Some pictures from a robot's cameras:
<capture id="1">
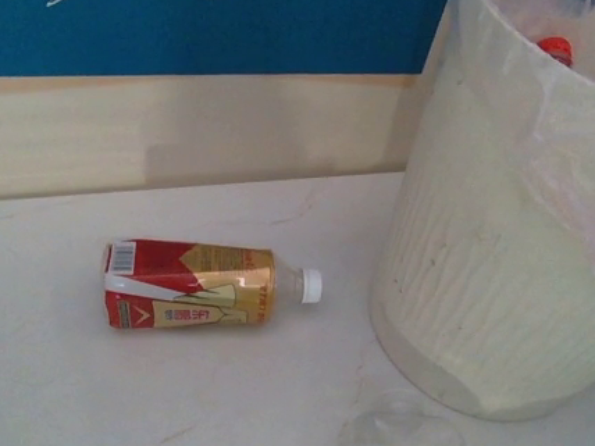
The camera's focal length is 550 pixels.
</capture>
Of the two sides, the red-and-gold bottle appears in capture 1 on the left.
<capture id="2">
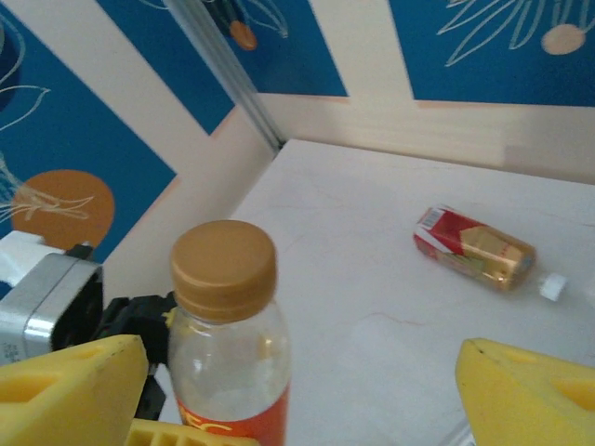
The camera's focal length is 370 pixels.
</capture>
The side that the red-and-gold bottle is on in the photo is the right.
